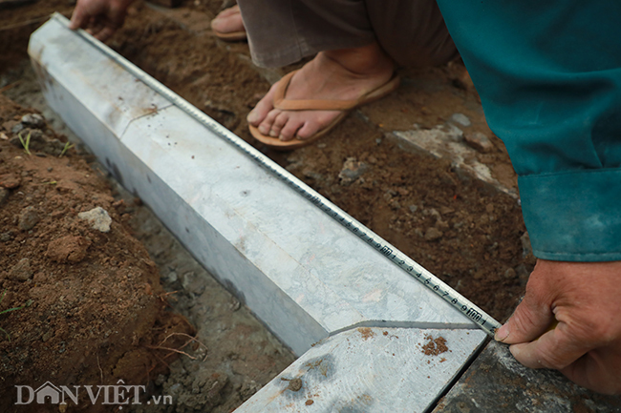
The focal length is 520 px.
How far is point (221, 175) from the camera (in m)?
0.66
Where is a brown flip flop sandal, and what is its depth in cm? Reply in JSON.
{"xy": [317, 107], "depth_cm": 78.3}
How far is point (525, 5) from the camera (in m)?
0.43
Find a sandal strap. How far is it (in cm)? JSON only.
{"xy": [308, 102], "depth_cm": 78.2}
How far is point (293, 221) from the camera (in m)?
0.60
